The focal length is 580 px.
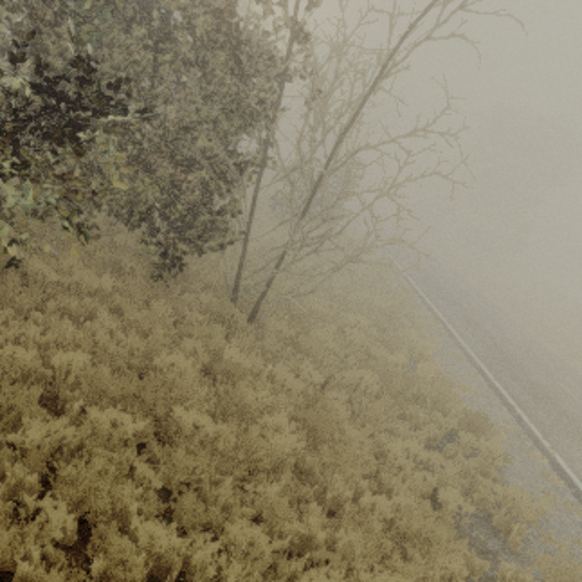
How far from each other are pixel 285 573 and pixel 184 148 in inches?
289

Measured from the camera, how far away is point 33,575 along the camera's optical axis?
408 centimetres

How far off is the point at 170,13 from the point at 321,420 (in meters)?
7.44

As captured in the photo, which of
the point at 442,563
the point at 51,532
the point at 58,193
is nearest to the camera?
the point at 51,532

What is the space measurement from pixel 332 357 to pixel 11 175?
736 cm

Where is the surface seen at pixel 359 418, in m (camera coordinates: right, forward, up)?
(1.10, 9.41, -2.13)

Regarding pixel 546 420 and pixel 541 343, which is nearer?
pixel 546 420

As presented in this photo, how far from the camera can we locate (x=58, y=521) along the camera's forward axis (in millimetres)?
4462

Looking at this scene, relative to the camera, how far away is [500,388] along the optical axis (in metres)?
15.8

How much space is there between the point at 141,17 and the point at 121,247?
3899 millimetres

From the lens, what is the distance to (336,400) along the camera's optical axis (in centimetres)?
974

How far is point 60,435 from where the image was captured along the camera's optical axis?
17.0ft

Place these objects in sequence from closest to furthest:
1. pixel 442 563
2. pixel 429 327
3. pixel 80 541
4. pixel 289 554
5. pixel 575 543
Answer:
pixel 80 541 < pixel 289 554 < pixel 442 563 < pixel 575 543 < pixel 429 327

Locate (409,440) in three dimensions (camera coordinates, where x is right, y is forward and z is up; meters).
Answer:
(1.81, 8.88, -2.34)

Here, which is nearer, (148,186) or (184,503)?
(184,503)

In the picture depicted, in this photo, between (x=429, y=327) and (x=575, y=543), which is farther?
(x=429, y=327)

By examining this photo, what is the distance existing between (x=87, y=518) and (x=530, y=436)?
11.1m

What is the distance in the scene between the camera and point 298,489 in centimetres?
714

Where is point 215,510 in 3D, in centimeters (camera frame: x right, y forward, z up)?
(-80, 580, -231)

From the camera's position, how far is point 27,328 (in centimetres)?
734

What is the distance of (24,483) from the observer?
4.84 meters
